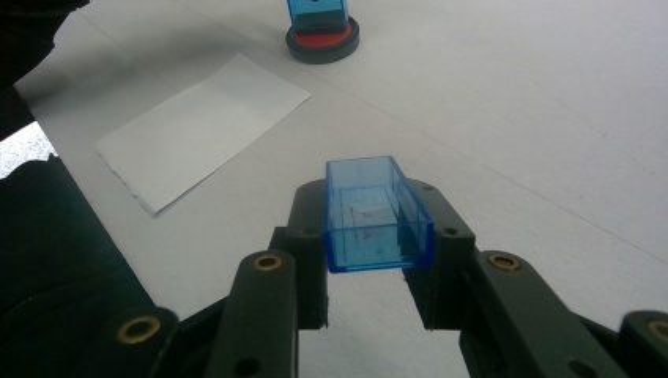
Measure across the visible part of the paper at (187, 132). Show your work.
Actual span ≈ 14.9 cm
Endpoints: (123, 180), (269, 72)
Span in the image = √((269 - 123)² + (180 - 72)²) = 182 px
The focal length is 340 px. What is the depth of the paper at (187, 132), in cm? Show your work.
Distance = focal length × actual span / span in the image = 340 × 14.9 / 182 = 27.8 cm
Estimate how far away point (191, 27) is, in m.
0.377
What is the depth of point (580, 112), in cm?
23.8
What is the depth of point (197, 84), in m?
0.313
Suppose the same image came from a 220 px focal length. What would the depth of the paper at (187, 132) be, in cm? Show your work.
Distance = focal length × actual span / span in the image = 220 × 14.9 / 182 = 18.0 cm
